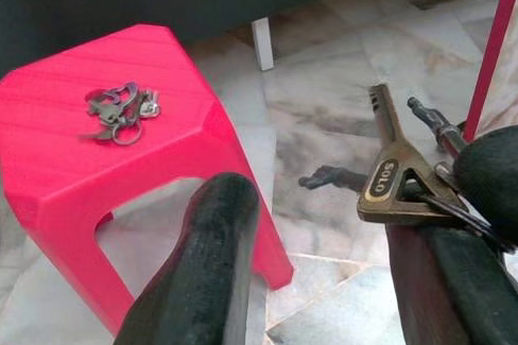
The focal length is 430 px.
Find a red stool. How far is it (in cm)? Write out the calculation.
Pixel: (65, 180)
Edges: (26, 229), (213, 95)
Span in the image = sqrt((213 - 26)**2 + (229 - 95)**2) = 230 px
True span ~ 27.3 cm
Depth = focal length * true span / span in the image = 430 * 27.3 / 230 = 51.0 cm
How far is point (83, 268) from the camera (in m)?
0.564
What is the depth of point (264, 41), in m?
1.195
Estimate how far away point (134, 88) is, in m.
0.556
